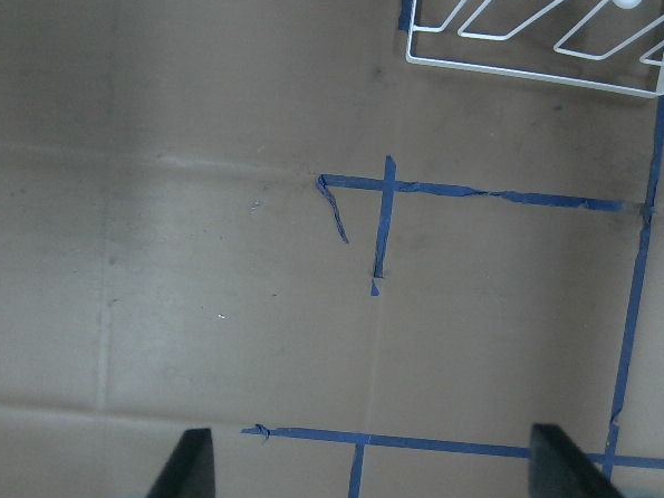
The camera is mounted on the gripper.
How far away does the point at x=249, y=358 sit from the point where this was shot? 48.5 cm
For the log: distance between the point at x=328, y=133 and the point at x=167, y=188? 15.3 cm
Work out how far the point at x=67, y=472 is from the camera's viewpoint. 49.6 cm
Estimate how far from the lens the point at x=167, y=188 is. 46.9 cm
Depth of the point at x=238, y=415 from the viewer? 49.1 cm
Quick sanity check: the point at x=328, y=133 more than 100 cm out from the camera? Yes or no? No
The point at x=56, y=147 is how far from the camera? 46.4 cm
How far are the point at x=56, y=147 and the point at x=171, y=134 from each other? 10.4 cm
